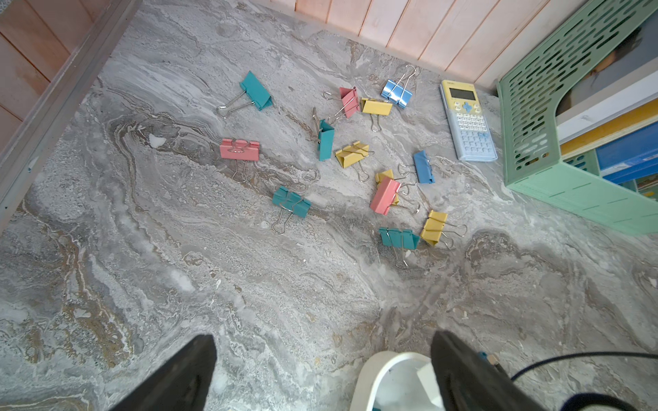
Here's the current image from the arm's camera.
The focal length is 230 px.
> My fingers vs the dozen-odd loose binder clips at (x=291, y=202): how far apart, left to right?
Seen from the wrist camera, the dozen-odd loose binder clips at (x=291, y=202) is offset from the fingertips by 4.2 cm left.
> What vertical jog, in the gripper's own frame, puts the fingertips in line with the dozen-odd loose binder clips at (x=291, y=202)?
The gripper's vertical error to the dozen-odd loose binder clips at (x=291, y=202), expressed in its own frame, is 4.1 cm down.
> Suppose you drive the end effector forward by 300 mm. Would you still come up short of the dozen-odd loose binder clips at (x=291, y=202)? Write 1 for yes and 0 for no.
0
